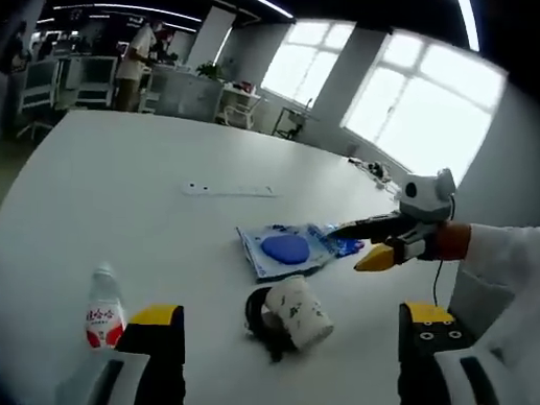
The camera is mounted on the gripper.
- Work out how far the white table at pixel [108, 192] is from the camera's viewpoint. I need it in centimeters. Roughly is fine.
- 35 cm.
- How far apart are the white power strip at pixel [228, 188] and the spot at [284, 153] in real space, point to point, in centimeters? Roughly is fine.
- 53 cm.
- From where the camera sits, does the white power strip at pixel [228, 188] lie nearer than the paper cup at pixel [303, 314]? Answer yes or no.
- No.
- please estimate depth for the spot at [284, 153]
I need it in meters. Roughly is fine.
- 1.01 m.
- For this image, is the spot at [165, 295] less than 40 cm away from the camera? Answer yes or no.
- Yes.
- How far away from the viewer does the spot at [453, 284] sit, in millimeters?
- 597 mm.
